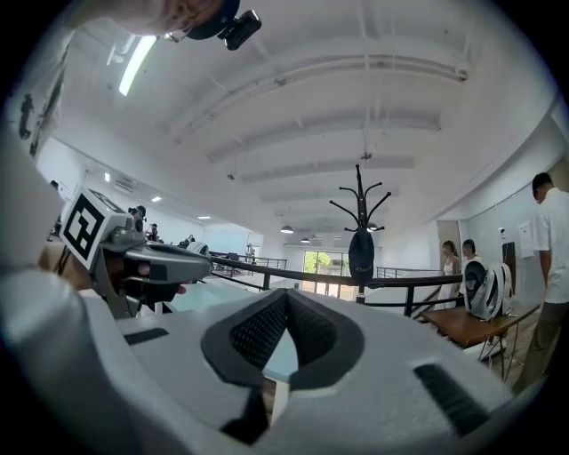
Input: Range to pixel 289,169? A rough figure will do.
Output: 155 in
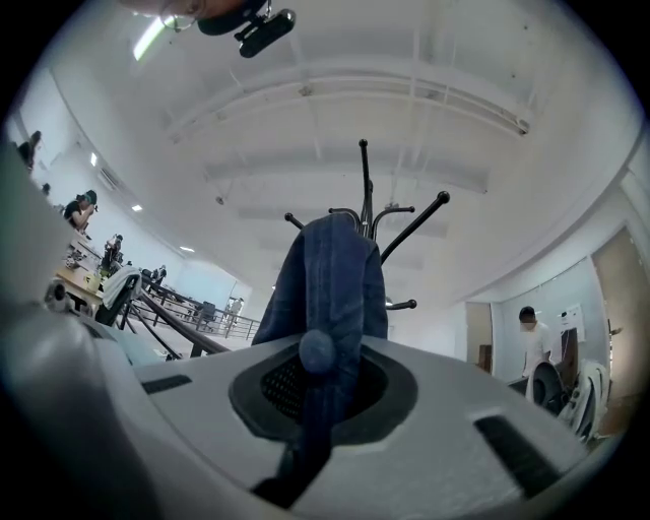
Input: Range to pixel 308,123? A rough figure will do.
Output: 71 in
